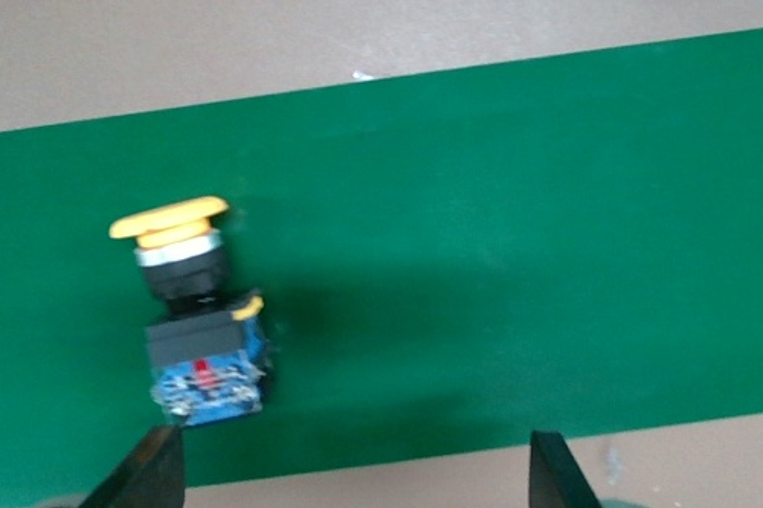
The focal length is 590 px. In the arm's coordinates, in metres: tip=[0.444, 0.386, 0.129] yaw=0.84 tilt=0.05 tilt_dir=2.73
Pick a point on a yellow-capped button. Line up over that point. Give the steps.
Yellow-capped button: pixel (168, 225)
Going straight down, the gripper lands at: (374, 373)
Gap right in the image ≈ -0.071 m
Gap up in the image ≈ 0.060 m
Image right, in the arm's axes = (cos(yaw), sin(yaw)) = (cos(0.84), sin(0.84)) = (0.667, 0.745)
Image up, in the arm's axes = (-sin(yaw), cos(yaw)) = (-0.745, 0.667)
Move = gap right * image right + gap up * image up = -0.071 * (0.667, 0.745) + 0.060 * (-0.745, 0.667) = (-0.092, -0.013) m
New position = tip + move = (0.444, 0.386) + (-0.092, -0.013) = (0.352, 0.373) m
Length of the move = sqrt((-0.092)^2 + (-0.013)^2) = 0.093 m
Lined up before the move (within 0.02 m)? 0.093 >= 0.02, so no
